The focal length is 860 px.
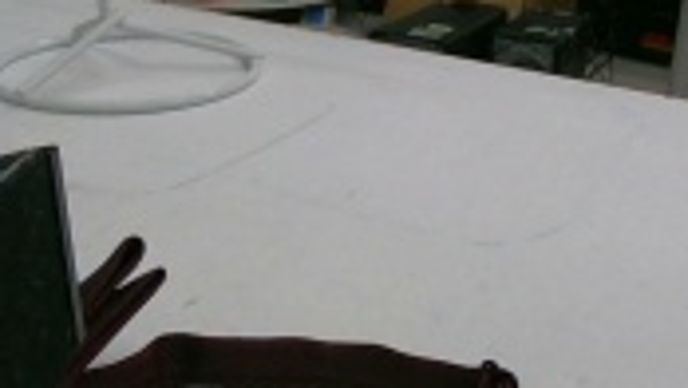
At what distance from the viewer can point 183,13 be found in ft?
1.88

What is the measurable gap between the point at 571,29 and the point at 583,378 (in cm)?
179.1

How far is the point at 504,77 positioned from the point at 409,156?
0.421 ft

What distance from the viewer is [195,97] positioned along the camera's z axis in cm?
40.8

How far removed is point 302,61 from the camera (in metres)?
0.48

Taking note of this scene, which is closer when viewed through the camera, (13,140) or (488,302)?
(488,302)

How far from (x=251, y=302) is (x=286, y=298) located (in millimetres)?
10

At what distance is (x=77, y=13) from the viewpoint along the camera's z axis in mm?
567

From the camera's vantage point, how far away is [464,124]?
38.8cm

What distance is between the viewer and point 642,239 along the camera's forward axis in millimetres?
289

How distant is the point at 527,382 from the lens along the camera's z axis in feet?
0.72

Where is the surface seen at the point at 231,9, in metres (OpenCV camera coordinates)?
(-0.406, -0.673, 3.123)

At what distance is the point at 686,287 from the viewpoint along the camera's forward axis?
261 mm

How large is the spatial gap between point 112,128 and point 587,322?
225 mm

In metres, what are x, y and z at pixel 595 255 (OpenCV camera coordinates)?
(0.082, 0.020, 0.279)

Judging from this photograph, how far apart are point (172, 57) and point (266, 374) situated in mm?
296

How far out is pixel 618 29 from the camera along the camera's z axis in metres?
2.74

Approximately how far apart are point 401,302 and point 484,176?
0.10 metres

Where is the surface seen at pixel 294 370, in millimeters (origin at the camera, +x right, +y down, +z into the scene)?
(-12, 43, 214)
